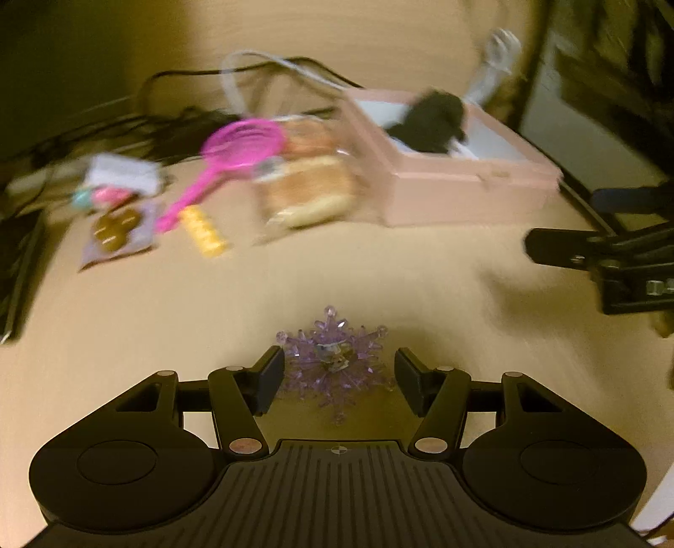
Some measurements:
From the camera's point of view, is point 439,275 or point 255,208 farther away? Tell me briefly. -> Point 255,208 is further.
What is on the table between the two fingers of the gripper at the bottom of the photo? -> A snowflake-shaped ornament is on the table between the two fingers.
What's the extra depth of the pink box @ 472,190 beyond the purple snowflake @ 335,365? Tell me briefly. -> By about 9.0cm.
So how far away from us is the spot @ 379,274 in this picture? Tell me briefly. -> About 22.2cm from the camera.
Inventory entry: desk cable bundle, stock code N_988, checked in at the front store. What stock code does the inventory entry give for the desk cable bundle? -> The stock code given for the desk cable bundle is N_988.
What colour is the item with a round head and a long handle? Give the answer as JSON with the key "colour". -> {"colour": "bright pink"}
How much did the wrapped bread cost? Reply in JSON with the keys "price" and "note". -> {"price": null, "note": "The photo does not show what the bread cost, so I can't tell."}
